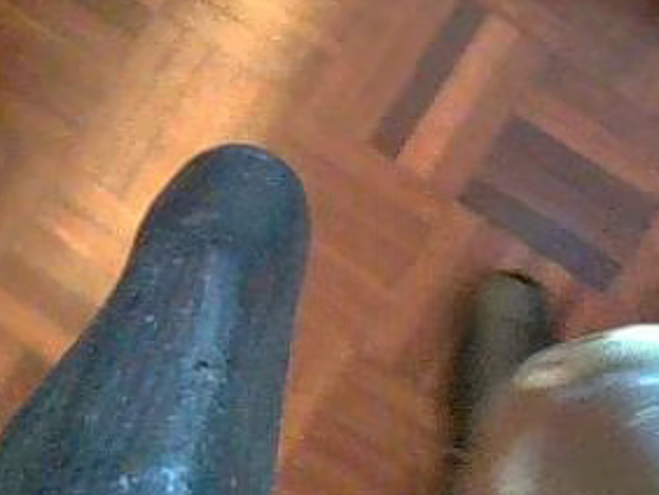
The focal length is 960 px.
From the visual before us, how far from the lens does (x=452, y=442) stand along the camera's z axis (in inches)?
27.12

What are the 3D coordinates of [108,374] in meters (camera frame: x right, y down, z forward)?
(-0.015, 0.008, 0.065)

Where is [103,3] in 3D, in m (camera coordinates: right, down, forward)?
(-0.163, -0.178, 0.688)

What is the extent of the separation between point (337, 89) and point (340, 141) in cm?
3.7

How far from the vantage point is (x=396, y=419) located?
2.273ft

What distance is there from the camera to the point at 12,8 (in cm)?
70.0

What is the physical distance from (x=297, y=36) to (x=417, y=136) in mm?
112

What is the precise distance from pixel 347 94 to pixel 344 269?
12.6 centimetres

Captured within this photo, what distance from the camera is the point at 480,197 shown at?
2.195 ft

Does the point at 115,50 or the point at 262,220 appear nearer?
the point at 262,220

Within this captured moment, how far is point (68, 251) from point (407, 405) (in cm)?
26.8

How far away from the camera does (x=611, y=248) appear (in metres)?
0.659

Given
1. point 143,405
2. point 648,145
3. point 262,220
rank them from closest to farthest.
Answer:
point 143,405 < point 262,220 < point 648,145

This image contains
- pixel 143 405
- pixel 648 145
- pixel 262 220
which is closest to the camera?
pixel 143 405

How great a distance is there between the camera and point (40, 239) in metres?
0.710

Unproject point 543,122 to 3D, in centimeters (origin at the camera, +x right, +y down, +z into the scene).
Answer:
(15.1, -8.9, 65.5)

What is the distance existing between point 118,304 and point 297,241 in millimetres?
26

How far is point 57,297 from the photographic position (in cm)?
71.3

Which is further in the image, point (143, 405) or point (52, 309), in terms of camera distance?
point (52, 309)

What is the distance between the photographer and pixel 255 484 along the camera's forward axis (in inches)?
2.87

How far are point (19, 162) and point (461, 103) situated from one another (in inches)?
12.73

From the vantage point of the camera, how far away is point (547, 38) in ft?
2.125

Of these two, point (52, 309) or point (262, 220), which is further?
point (52, 309)
